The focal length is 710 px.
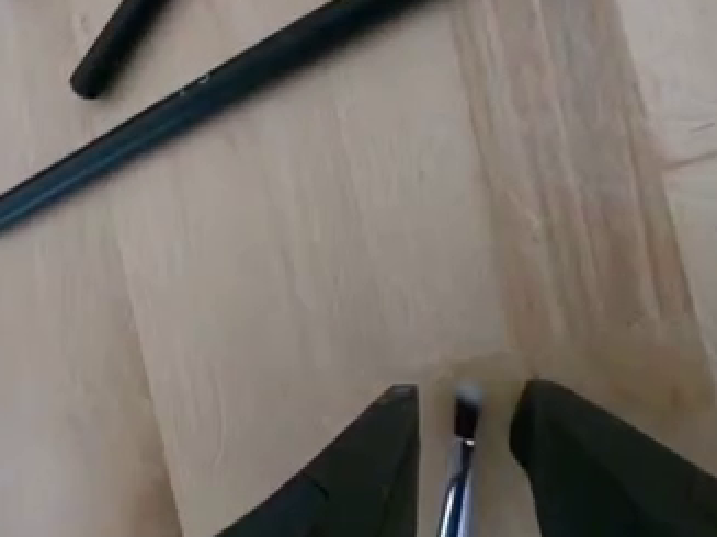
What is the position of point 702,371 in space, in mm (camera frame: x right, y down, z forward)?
(51, 15, 102)

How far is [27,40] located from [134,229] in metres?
0.04

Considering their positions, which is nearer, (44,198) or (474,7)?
(474,7)

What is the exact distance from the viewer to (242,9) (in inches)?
4.94

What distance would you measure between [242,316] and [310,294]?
1.3 centimetres

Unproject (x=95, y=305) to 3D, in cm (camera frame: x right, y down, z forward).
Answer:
(-4.9, 0.7, 13.8)

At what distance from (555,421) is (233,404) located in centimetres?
6.1

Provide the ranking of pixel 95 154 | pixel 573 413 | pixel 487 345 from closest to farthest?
pixel 573 413, pixel 487 345, pixel 95 154

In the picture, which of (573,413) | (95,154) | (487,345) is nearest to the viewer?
(573,413)

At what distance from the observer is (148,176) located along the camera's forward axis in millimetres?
131

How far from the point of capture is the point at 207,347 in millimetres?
129

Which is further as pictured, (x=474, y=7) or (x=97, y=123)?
(x=97, y=123)

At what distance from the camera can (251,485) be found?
127 millimetres

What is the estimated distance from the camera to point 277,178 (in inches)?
4.84

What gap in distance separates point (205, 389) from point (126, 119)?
0.169 feet

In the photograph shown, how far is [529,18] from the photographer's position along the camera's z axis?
0.352ft

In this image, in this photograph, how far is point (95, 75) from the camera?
14.1 centimetres

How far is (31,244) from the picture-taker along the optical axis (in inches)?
5.58

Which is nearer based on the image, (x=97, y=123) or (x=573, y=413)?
(x=573, y=413)

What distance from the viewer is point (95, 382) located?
13.8 centimetres

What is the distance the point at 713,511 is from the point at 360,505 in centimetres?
3.3

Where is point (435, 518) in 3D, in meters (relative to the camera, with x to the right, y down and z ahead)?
(0.013, 0.041, 0.115)
